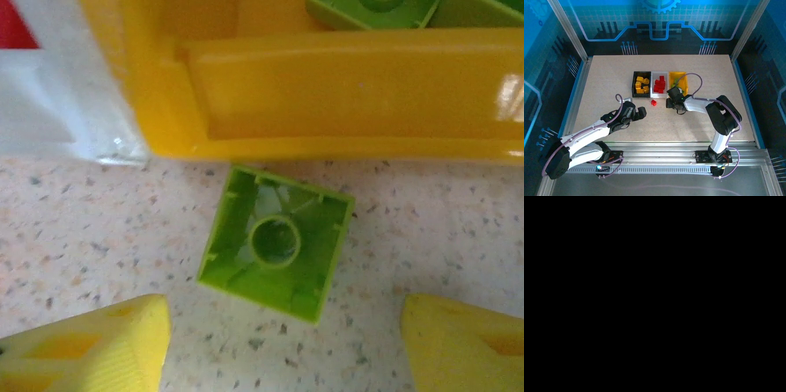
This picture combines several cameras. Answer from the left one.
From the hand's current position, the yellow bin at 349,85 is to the right.
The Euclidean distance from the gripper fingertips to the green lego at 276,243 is 19 mm.
